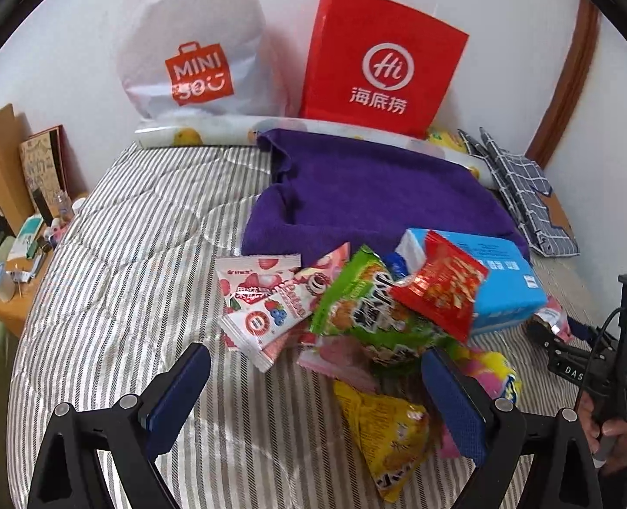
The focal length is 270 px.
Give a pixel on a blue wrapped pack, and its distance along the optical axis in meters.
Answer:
[502, 276], 0.191 meters

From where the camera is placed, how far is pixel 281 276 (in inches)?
7.98

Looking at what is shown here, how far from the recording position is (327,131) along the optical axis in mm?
360

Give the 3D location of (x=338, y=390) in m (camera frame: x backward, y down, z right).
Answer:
(-0.157, 0.087, 0.016)

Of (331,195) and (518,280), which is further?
(331,195)

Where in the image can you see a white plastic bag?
(194, 54)

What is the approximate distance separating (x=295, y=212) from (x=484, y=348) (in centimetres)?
23.2

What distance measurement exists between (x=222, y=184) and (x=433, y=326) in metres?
0.267

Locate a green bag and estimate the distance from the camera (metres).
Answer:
(355,311), 0.143 metres

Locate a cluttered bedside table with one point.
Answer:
[20, 254]

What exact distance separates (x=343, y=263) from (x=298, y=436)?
0.128 metres

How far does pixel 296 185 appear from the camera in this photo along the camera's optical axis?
1.012 ft

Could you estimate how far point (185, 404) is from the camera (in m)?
0.079

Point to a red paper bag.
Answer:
(381,63)

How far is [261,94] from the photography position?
0.340 meters

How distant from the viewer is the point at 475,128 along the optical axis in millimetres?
542

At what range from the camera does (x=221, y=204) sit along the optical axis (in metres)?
0.275

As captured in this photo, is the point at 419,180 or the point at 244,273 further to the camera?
the point at 419,180

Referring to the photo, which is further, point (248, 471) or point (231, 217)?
point (231, 217)

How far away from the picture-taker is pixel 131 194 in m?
0.263

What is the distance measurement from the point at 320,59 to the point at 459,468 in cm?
50.8

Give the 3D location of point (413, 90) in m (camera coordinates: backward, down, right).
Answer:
(-0.366, -0.278, 0.166)

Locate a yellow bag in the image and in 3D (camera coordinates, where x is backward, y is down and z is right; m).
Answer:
(394, 428), at (-0.112, 0.089, 0.042)
